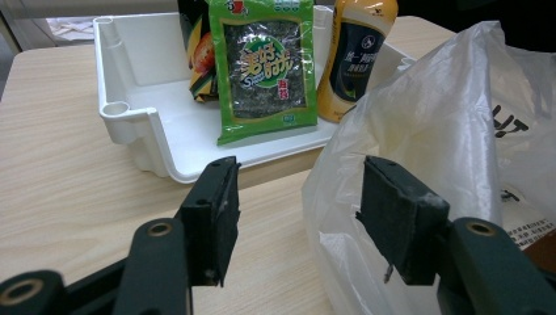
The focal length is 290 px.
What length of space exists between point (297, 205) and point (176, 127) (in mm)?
154

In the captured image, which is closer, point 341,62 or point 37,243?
point 37,243

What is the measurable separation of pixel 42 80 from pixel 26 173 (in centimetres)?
16.7

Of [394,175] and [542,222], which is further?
[542,222]

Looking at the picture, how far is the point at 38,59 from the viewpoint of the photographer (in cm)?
38.1

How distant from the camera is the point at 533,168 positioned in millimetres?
230

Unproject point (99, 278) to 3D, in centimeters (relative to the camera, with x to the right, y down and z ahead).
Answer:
(-3.9, 2.6, 6.1)

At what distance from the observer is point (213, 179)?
8.5cm

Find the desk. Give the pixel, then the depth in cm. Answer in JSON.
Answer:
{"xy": [72, 184], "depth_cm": 23.8}

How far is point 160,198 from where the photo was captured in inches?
9.29

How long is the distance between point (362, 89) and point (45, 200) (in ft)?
1.01

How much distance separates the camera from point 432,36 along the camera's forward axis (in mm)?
593

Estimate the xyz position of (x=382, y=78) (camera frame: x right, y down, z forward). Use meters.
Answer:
(0.122, -0.093, 0.331)

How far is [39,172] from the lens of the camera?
9.60 inches

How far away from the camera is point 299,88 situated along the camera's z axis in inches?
11.70

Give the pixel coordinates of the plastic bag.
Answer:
[446,131]

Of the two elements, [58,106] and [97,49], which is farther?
[58,106]

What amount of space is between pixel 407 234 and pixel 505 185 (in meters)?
0.24

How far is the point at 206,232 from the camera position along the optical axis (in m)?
0.07
